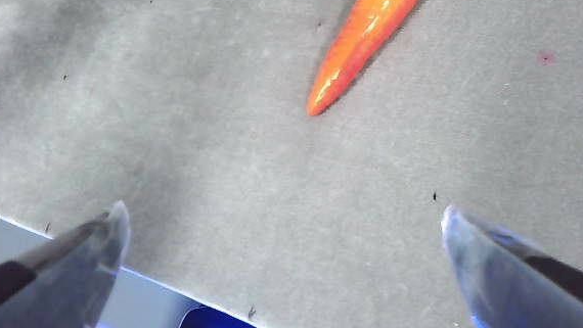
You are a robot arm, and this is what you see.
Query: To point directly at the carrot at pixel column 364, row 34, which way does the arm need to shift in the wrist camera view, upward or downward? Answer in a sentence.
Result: In the camera picture, the jaws need to travel toward the carrot at pixel column 364, row 34 by going up.
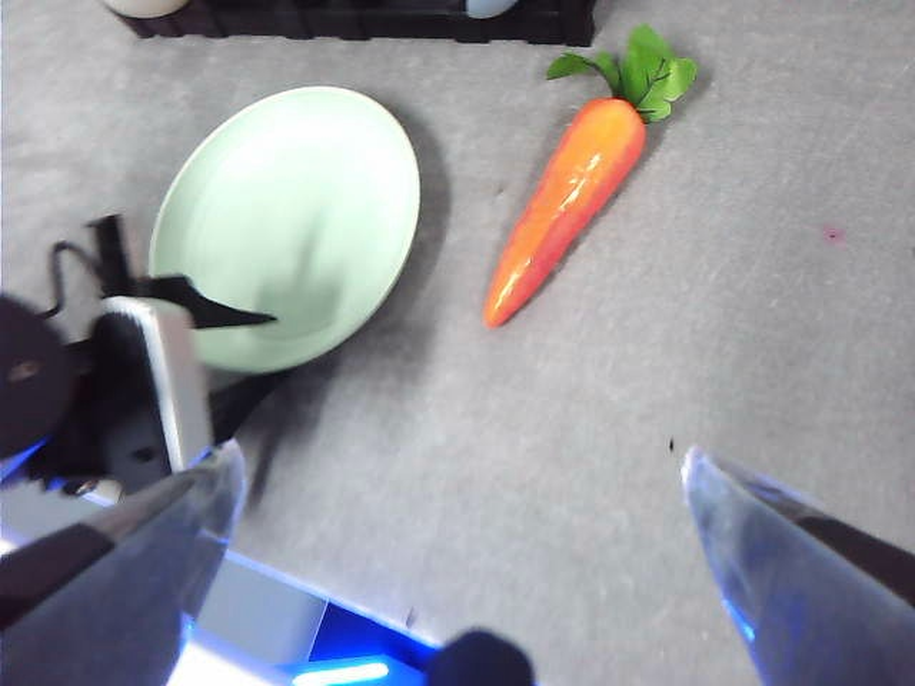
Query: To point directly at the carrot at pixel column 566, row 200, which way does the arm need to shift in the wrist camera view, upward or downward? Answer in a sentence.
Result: In the camera picture, the jaws need to travel toward the carrot at pixel column 566, row 200 by going up.
